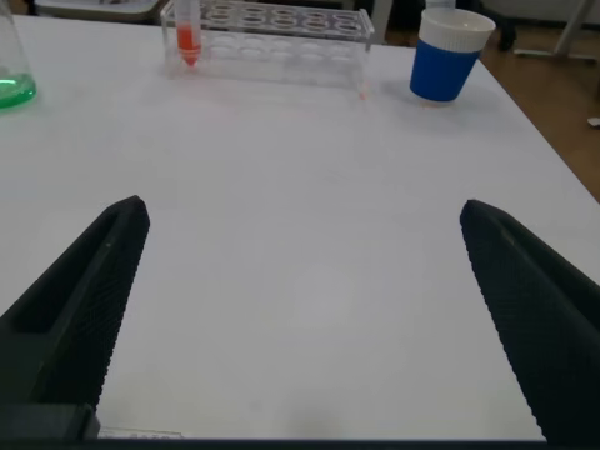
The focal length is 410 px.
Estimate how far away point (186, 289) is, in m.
0.273
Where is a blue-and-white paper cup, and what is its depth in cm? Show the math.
Position in the image: (456, 30)
Edges: (416, 49), (475, 60)
Span in pixels = sqrt((475 - 416)^2 + (60 - 49)^2) = 60 px
Actual span: about 6.4 cm
Depth = focal length * actual span / span in pixels = 410 * 6.4 / 60 = 43.7 cm
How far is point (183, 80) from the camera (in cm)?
48.8
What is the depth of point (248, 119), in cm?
43.4
